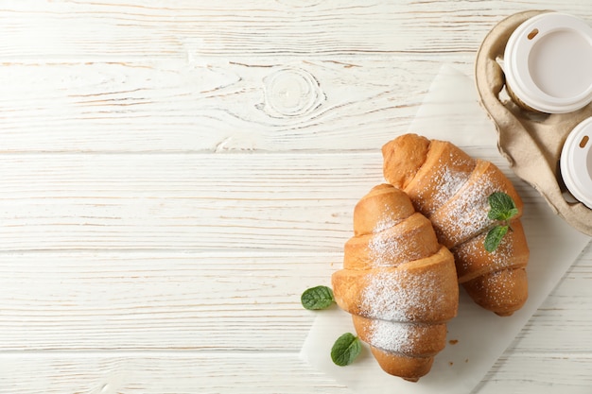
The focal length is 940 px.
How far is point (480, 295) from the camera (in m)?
0.817
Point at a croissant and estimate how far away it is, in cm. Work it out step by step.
Position in the image: (397, 282)
Endpoints: (380, 186), (414, 381)
Size in pixels = sqrt((414 - 380)**2 + (381 - 186)**2) = 198 px
True size ~ 16.5 cm
Distance = focal length * true size / size in pixels = 940 * 16.5 / 198 = 78.3 cm
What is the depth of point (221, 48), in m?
0.874
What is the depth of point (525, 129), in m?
0.810
